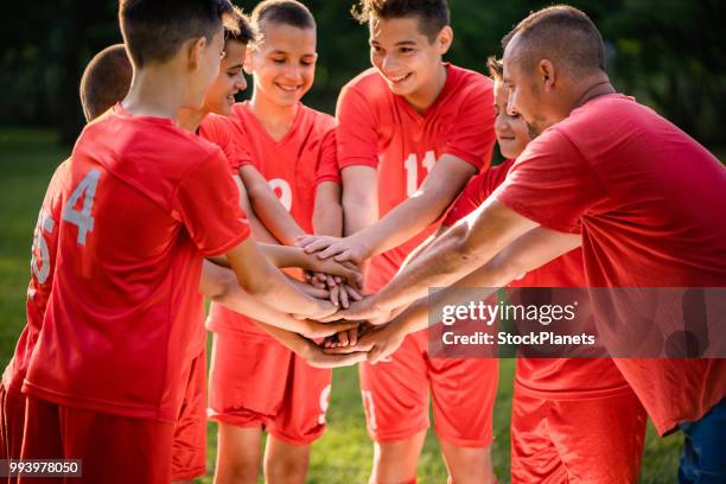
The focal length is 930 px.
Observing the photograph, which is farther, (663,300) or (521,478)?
(521,478)

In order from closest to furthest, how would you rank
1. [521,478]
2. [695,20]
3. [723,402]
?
[723,402] → [521,478] → [695,20]

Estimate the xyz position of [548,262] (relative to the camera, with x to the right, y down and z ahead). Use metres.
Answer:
(0.79, 0.09, 3.96)

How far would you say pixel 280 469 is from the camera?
4.60m

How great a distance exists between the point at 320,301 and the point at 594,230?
144cm

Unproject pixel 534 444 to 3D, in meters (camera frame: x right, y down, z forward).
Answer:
(0.73, 0.86, 3.95)

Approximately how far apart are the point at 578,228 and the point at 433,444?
3.39m

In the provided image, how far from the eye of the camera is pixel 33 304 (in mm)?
3281

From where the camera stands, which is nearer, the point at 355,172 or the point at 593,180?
the point at 593,180

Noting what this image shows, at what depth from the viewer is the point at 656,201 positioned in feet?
9.98

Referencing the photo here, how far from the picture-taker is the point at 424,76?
4.51 m

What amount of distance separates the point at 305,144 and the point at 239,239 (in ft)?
5.43

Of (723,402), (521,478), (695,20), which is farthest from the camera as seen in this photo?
(695,20)

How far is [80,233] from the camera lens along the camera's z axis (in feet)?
9.61

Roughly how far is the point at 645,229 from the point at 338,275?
5.58 feet

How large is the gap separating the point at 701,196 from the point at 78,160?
6.62 ft

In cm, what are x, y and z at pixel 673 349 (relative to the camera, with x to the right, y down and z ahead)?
(102, 35, 308)

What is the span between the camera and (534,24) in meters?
3.54

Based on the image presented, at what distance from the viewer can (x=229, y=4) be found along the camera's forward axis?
3.66 m

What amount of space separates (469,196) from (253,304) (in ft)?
3.72

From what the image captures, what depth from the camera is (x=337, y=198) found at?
4578mm

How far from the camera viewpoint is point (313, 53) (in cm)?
460

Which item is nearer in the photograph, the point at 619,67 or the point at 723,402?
the point at 723,402
